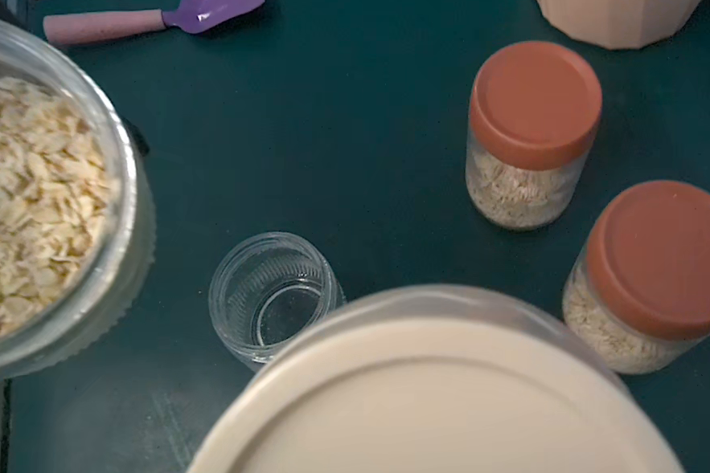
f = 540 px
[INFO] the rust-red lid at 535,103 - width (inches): 3.1
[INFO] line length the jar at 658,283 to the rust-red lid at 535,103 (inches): 5.0
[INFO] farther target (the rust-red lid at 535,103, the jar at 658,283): rust-red lid
